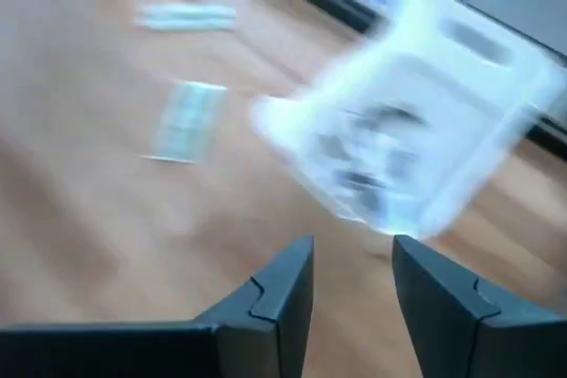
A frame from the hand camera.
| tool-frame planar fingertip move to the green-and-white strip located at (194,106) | left 13.6 cm, then up 1.7 cm |
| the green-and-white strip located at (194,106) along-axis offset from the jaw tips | 23.3 cm |
